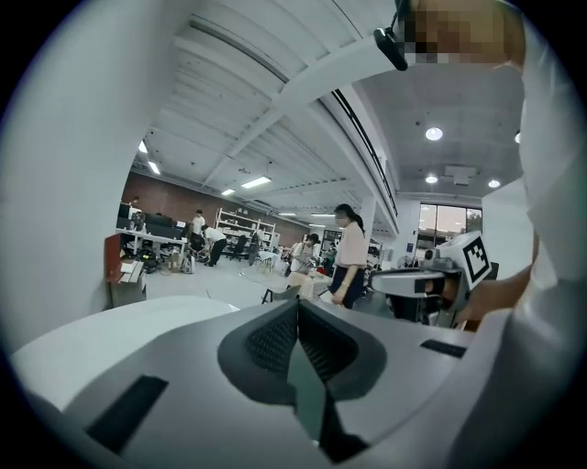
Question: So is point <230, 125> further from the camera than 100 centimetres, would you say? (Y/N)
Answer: Y

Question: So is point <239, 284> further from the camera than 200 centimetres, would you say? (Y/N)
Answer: Y

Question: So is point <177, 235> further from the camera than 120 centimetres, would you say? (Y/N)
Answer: Y

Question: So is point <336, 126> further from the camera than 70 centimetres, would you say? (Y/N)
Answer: Y

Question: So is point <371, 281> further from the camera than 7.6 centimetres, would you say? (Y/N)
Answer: Y

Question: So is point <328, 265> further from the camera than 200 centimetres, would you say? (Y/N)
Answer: Y

